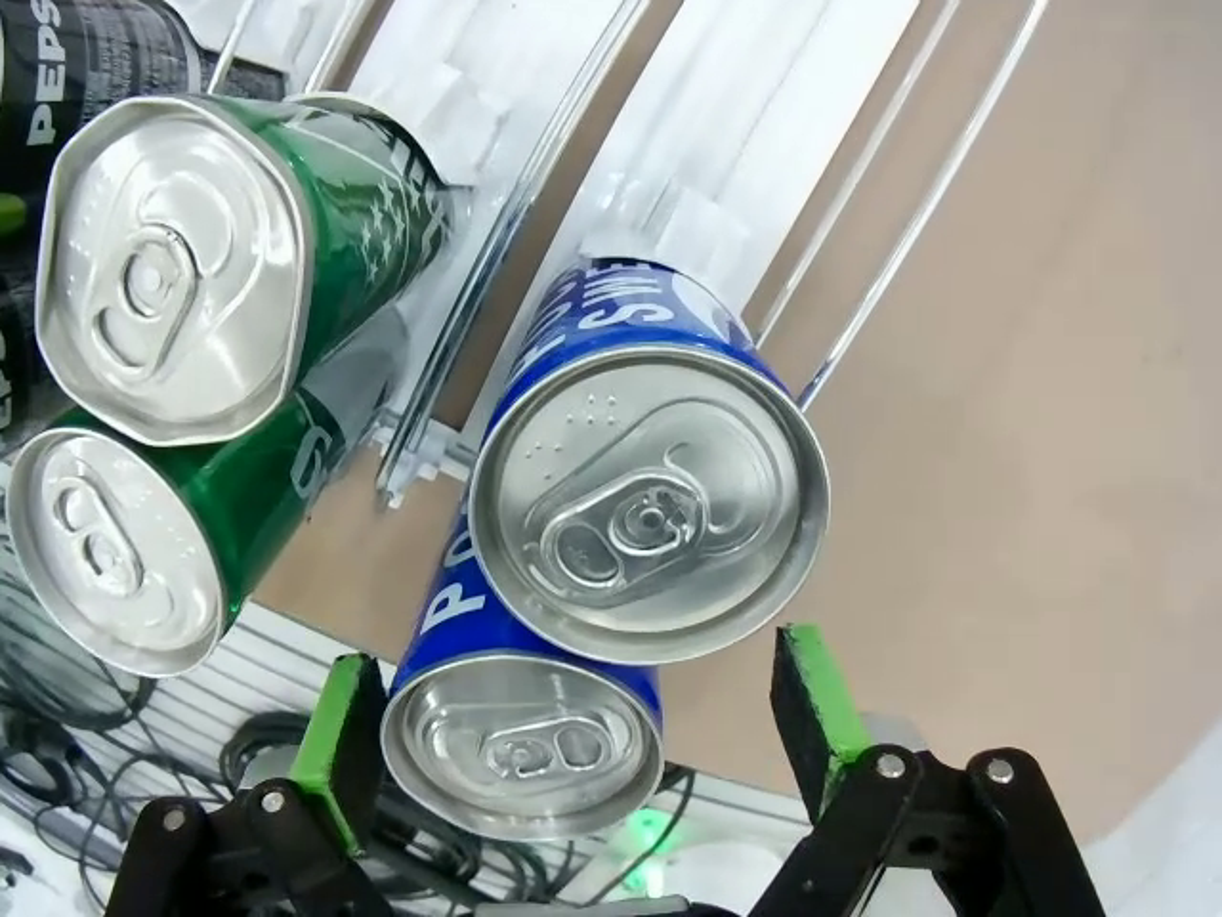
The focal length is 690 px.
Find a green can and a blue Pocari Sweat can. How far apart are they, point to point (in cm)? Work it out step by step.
Green can: pixel (226, 237), depth: about 7.7 cm
Blue Pocari Sweat can: pixel (652, 472), depth: about 9.3 cm
Offset in the image plane: about 6.3 cm
Depth offset = 9.3 - 7.7 = 1.6 cm
Distance = sqrt(offset in the image plane^2 + depth offset^2) = sqrt(6.3^2 + 1.6^2) = 6.5 cm
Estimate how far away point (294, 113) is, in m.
0.094
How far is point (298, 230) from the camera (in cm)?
7.8
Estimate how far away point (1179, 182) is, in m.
0.200
